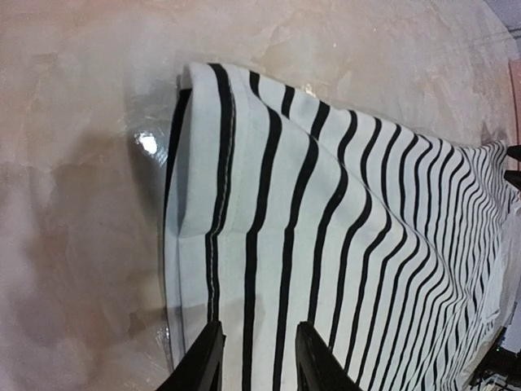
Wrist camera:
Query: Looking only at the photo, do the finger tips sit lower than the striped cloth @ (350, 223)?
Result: yes
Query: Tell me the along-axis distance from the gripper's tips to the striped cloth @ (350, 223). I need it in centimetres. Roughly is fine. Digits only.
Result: 6
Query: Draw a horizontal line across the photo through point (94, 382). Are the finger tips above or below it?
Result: above
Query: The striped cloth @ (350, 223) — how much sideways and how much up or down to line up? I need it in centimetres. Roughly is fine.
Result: right 5 / up 1
